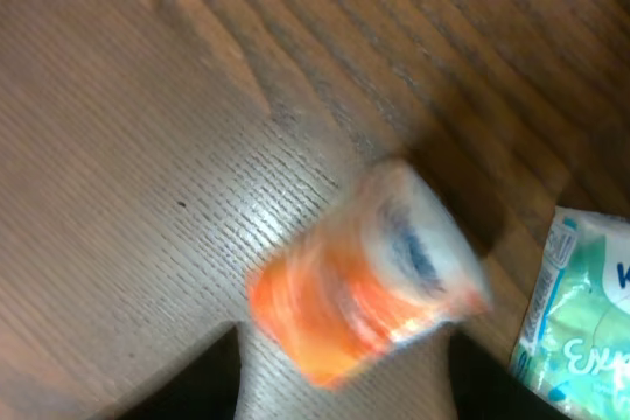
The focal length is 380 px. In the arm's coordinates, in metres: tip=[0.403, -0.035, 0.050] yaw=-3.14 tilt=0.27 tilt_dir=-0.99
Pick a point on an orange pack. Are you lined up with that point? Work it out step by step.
Orange pack: at (376, 278)
Where the gripper would land: (346, 313)
Offset right in the picture: about 0.008 m
Offset up in the picture: about 0.012 m
Picture right, in the arm's axes = (cos(yaw), sin(yaw)) = (cos(-3.14), sin(-3.14)) = (-1.000, -0.002)
Picture up, in the arm's axes = (-sin(yaw), cos(yaw)) = (0.002, -1.000)
Move = offset right * picture right + offset up * picture up = 0.008 * (-1.000, -0.002) + 0.012 * (0.002, -1.000) = (-0.008, -0.012) m
Target = tip + move = (0.403, -0.035) + (-0.008, -0.012) = (0.395, -0.047) m
Distance to move = sqrt((-0.008)^2 + (-0.012)^2) = 0.014 m
Lined up (within 0.02 m)? 0.014 < 0.02, so yes
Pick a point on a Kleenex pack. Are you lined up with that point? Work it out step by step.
Kleenex pack: at (611, 356)
Where the gripper would land: (346, 313)
Offset right in the picture: about 0.080 m
Offset up in the picture: about -0.014 m
Picture right, in the arm's axes = (cos(yaw), sin(yaw)) = (cos(-3.14), sin(-3.14)) = (-1.000, -0.002)
Picture up, in the arm's axes = (-sin(yaw), cos(yaw)) = (0.002, -1.000)
Move = offset right * picture right + offset up * picture up = 0.080 * (-1.000, -0.002) + (-0.014) * (0.002, -1.000) = (-0.080, 0.014) m
Target = tip + move = (0.403, -0.035) + (-0.080, 0.014) = (0.323, -0.021) m
Distance to move = sqrt((-0.080)^2 + 0.014^2) = 0.081 m
Lined up (within 0.02 m)? 0.081 >= 0.02, so no
